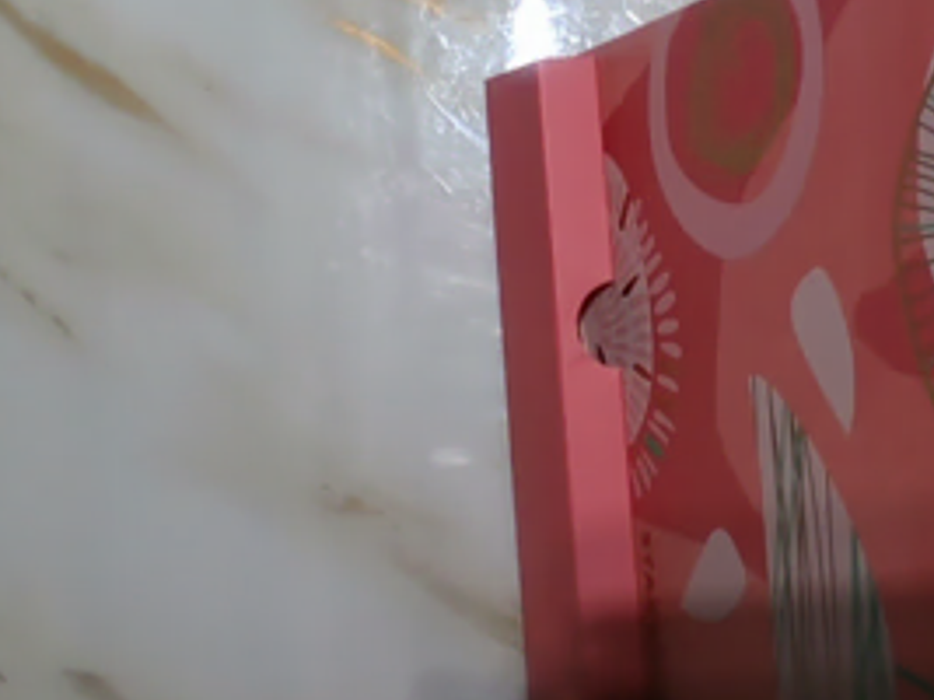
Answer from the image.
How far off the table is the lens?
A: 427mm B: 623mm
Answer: A: 427mm
